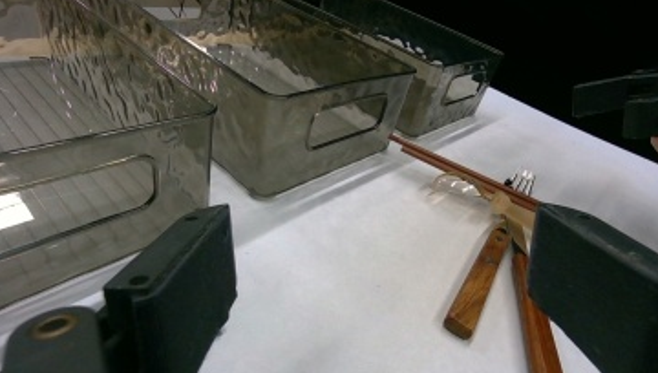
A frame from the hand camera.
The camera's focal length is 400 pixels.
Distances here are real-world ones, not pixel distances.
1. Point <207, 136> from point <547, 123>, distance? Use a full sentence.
The straight-line distance between point <207, 136> and point <547, 123> is 47 centimetres.
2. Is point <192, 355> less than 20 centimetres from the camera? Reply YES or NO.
YES
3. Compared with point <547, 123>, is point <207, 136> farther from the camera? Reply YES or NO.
NO
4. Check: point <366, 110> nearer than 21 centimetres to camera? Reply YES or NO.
NO
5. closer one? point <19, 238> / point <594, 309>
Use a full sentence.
In this photo, of point <19, 238> and point <594, 309>, the one closer to the camera is point <594, 309>.
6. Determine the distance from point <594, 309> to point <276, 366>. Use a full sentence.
The 3D distance between point <594, 309> and point <276, 366> comes to 14 centimetres.
